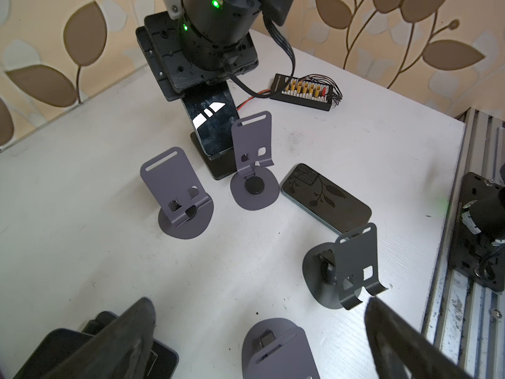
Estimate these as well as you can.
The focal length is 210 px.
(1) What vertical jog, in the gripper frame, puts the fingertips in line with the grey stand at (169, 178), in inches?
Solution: 0.8 inches down
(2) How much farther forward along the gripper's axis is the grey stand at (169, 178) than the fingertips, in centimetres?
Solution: 17.8 centimetres
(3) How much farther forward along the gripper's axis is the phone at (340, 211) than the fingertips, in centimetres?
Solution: 23.4 centimetres
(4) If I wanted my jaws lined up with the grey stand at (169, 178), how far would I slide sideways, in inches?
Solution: 4.4 inches to the left
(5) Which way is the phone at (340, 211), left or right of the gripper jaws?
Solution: Right
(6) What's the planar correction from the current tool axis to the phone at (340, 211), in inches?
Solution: 5.2 inches to the right, 4.0 inches down
